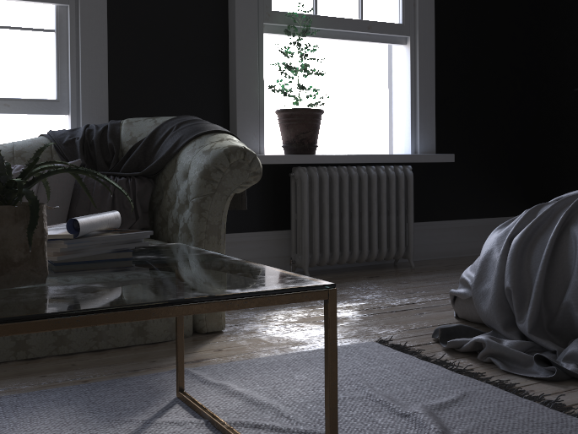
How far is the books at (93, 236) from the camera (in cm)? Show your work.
Opposite edges: (48, 234), (152, 234)
Physical size ≈ 31.4 cm
Size in pixels = 152 − 48 = 104 px
Focal length ≈ 750 px
Depth = focal length × physical size ÷ size in pixels = 750 × 31.4 ÷ 104 = 226.4 cm
